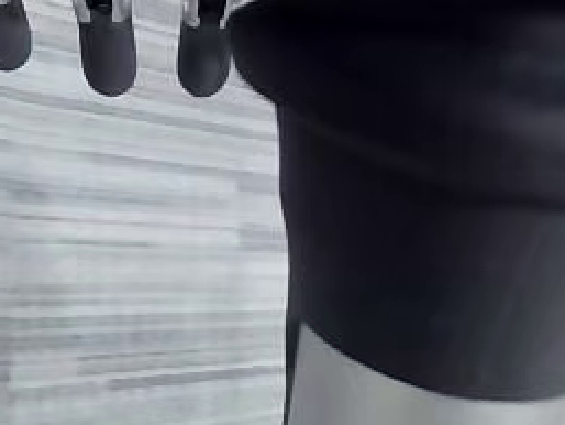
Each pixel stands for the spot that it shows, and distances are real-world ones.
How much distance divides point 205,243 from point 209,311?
0.252 feet

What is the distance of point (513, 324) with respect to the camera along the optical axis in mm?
69

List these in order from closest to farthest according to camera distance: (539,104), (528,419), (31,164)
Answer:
(539,104), (528,419), (31,164)

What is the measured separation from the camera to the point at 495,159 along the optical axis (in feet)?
0.195

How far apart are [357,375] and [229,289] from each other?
2.312 feet

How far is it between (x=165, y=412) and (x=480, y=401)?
2.223 feet

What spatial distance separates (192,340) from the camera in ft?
2.412

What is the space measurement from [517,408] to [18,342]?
0.607 m

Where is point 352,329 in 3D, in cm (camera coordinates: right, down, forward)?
(0.7, 1.3, 7.4)

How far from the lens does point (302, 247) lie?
0.076m

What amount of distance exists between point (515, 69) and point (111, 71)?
0.491ft

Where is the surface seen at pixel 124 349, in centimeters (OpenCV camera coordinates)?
(-16.5, 13.9, 68.0)

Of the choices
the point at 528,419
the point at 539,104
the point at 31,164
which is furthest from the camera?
the point at 31,164

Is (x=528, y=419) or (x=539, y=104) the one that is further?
(x=528, y=419)

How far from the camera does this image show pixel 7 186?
0.609 meters

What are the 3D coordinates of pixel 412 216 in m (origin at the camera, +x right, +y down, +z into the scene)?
(0.012, 0.000, 0.065)

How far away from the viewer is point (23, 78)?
62.6 cm

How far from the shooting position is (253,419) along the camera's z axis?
78.4 centimetres

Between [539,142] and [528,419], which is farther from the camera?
[528,419]

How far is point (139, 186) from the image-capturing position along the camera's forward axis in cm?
70.1

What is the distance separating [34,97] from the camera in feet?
2.068

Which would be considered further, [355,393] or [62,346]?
[62,346]
